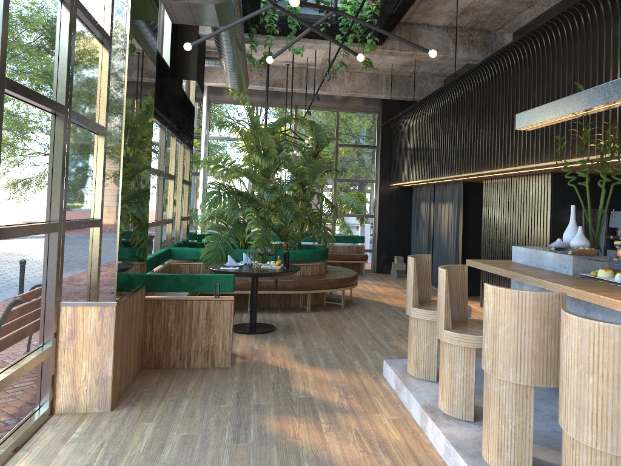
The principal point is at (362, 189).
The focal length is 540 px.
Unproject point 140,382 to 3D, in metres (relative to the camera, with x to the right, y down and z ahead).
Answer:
(-1.83, 1.60, 4.47)

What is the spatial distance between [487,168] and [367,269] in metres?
5.96

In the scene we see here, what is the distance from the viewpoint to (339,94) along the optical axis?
11909 mm

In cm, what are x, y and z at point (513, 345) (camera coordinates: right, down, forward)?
(79, 81, 280)

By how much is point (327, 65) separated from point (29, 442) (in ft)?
18.2

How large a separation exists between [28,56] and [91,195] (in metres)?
1.03

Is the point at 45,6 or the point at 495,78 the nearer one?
the point at 45,6

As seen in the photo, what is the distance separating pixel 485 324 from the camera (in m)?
2.99

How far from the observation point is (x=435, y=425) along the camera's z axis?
3.44m

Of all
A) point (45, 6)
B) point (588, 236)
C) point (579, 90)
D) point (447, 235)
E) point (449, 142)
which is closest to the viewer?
point (45, 6)

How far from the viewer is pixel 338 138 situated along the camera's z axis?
8.82m

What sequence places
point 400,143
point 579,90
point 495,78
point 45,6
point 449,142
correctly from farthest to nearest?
point 400,143 > point 449,142 > point 495,78 > point 579,90 > point 45,6

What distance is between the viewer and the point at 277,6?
3.64 metres

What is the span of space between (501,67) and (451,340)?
4.37 m

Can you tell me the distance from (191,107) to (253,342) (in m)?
3.71

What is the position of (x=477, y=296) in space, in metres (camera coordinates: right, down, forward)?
(2.06, 1.89, 9.57)

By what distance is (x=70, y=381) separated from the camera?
12.4ft

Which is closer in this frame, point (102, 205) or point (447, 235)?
point (102, 205)

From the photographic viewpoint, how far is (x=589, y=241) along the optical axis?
14.1 ft

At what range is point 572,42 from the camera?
5.41 m

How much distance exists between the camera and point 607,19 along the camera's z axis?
4.81m

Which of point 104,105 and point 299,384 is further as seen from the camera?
point 299,384

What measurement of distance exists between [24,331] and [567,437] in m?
3.20
